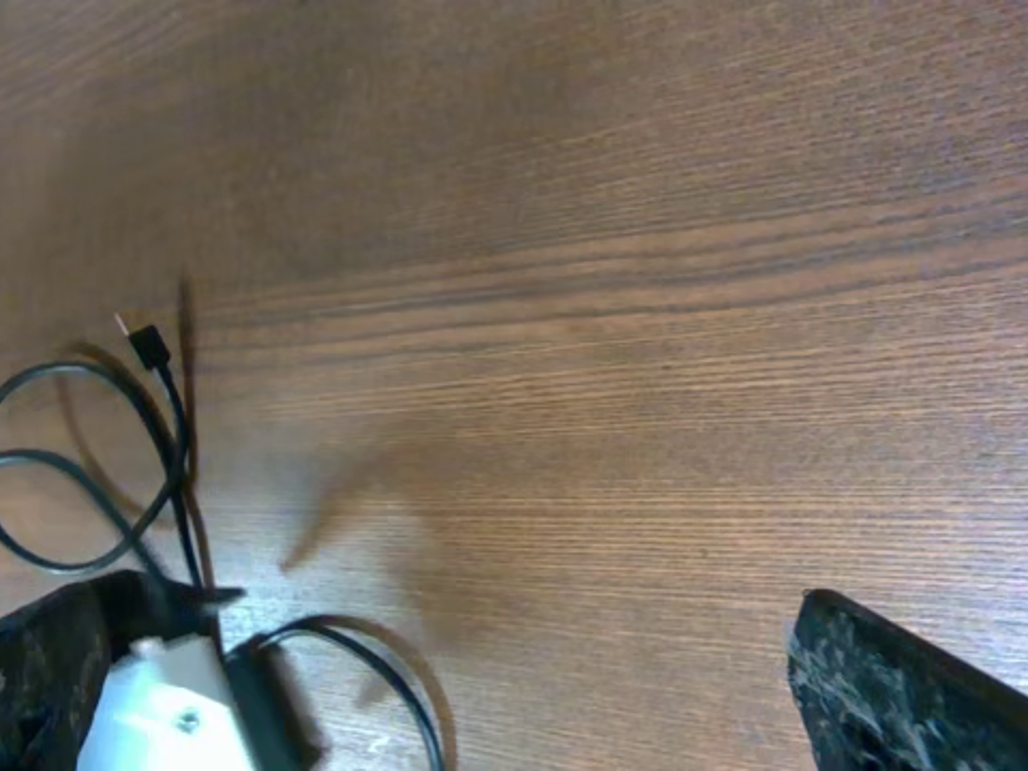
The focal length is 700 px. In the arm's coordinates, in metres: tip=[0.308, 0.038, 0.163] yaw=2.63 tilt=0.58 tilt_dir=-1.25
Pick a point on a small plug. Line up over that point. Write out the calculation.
Small plug: pixel (153, 354)
Spot straight below the gripper: (664, 459)
Offset right in the image: about -0.254 m
Offset up in the image: about 0.036 m
Image right, in the arm's axes = (cos(yaw), sin(yaw)) = (cos(2.63), sin(2.63)) = (-0.872, 0.490)
Image up, in the arm's axes = (-sin(yaw), cos(yaw)) = (-0.490, -0.872)
Move = offset right * image right + offset up * image up = -0.254 * (-0.872, 0.490) + 0.036 * (-0.490, -0.872) = (0.204, -0.156) m
Target = tip + move = (0.308, 0.038) + (0.204, -0.156) = (0.512, -0.118) m
Length of the move = sqrt(0.204^2 + (-0.156)^2) = 0.257 m
Lined up to begin with (within 0.02 m)? 0.257 >= 0.02, so no
